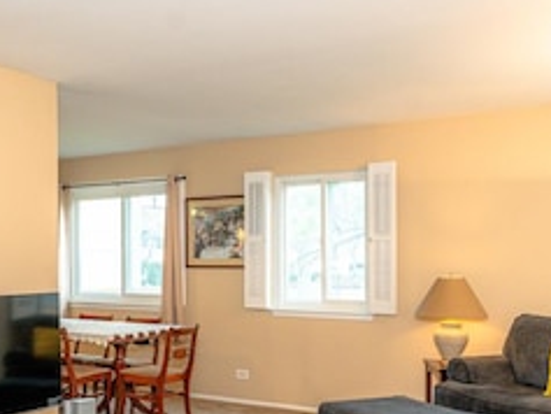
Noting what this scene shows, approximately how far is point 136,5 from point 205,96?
6.24ft

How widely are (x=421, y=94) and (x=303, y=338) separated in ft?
8.02

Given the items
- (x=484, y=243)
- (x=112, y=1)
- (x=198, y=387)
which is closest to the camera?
(x=112, y=1)

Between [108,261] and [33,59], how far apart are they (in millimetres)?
4179

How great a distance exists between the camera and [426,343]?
6.26 meters

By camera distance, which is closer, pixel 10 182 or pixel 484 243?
pixel 10 182

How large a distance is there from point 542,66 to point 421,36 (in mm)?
1078

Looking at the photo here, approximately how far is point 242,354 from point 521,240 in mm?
2612

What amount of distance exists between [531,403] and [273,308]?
269 centimetres

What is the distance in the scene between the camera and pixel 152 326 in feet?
21.4

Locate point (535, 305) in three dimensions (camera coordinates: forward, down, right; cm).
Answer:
(592, 75, 190)

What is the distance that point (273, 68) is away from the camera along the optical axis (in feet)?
15.1

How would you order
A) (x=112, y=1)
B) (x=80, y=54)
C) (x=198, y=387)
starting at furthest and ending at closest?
(x=198, y=387)
(x=80, y=54)
(x=112, y=1)

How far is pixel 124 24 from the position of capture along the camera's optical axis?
363cm

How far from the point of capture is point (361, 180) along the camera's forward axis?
6.71 meters

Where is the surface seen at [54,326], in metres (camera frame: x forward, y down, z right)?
(4.11, 0.68, -1.25)

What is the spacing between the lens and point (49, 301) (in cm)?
410

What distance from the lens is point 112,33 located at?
377 cm

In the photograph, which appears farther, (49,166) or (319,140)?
(319,140)

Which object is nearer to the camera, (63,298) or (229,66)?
(229,66)

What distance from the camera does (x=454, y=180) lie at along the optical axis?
6.26 meters

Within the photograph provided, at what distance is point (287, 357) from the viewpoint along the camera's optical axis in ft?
22.3

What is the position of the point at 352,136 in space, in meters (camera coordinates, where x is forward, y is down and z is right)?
(6.70, -0.59, 0.62)
